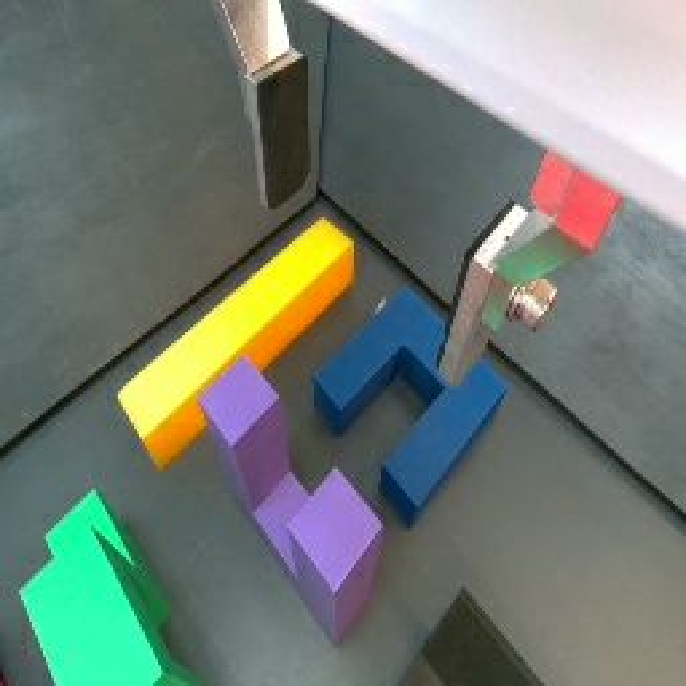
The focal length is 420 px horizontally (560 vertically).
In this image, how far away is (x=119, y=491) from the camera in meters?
0.29

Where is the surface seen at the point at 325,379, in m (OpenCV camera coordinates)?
(-0.007, 0.018, 0.300)

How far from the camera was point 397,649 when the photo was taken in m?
0.25

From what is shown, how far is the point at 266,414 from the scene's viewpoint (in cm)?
21.0

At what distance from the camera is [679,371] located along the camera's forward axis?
278mm

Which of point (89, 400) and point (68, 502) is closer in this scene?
point (68, 502)

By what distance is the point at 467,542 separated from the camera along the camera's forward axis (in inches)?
10.90

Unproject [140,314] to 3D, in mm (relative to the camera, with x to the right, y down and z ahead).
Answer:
(-160, -19, 345)

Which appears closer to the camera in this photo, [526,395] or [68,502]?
[68,502]

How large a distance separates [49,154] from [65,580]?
0.812 ft

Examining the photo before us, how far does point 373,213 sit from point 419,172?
0.06 meters

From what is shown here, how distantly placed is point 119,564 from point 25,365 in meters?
0.18

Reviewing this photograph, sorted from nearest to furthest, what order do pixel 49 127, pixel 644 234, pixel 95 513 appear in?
pixel 95 513 < pixel 644 234 < pixel 49 127

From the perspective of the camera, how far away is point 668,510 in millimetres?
287

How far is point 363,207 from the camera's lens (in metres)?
0.40

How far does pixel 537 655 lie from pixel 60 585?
0.831 ft

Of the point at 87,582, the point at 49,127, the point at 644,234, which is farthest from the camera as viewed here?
the point at 49,127

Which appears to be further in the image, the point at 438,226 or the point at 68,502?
the point at 438,226

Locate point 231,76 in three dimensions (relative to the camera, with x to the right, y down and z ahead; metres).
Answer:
(-0.093, -0.183, 0.378)

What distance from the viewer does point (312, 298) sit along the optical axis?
34.8 cm

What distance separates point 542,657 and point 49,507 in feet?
1.07

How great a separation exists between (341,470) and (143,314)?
0.624 feet

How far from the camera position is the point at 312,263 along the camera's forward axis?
34.4 cm
